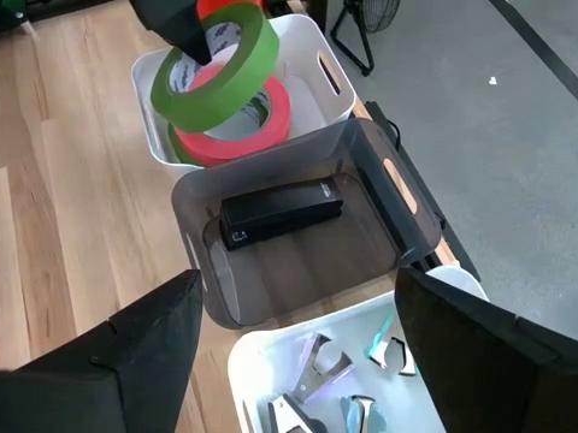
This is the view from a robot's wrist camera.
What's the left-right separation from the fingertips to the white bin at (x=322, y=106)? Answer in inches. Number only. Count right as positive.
+1.9

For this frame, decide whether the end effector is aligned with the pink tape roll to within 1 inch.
No

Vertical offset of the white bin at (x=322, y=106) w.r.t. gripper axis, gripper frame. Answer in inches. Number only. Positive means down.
-0.7

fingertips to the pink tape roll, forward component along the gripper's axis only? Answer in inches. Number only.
10.9

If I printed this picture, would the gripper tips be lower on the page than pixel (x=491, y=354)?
No

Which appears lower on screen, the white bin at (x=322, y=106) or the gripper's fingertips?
The gripper's fingertips

